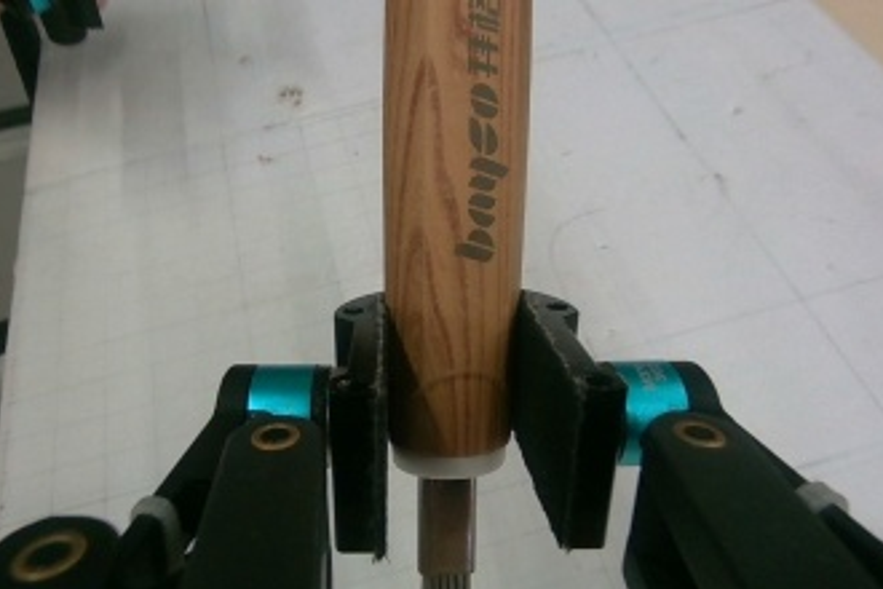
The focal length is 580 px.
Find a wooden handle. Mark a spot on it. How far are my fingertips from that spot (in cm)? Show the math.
Where the fingertips would meet: pixel (436, 354), depth ≈ 11.2 cm
Wooden handle: pixel (456, 111), depth ≈ 8.6 cm
Forward = object depth - fingertip depth = 8.6 - 11.2 = -2.6 cm
Right of the fingertips ≈ 0.1 cm
Down from the fingertips ≈ -3.8 cm
Distance = √(forward² + right² + down²) = √((-2.6)² + 0.1² + (-3.8)²) = 4.6 cm
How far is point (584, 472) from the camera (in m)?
0.074
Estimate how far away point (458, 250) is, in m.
0.088
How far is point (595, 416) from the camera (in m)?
0.071
